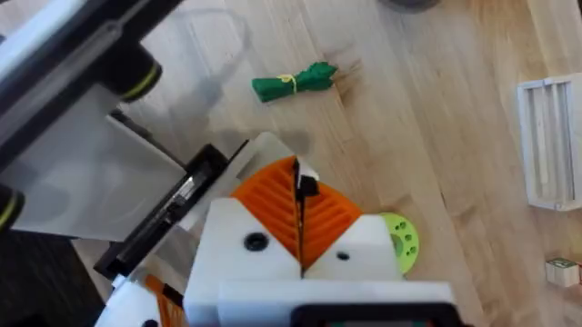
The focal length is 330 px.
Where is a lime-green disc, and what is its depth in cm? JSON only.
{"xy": [401, 227], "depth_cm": 44.6}
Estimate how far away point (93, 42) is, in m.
0.10
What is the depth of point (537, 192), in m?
0.49
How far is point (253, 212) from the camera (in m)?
0.16
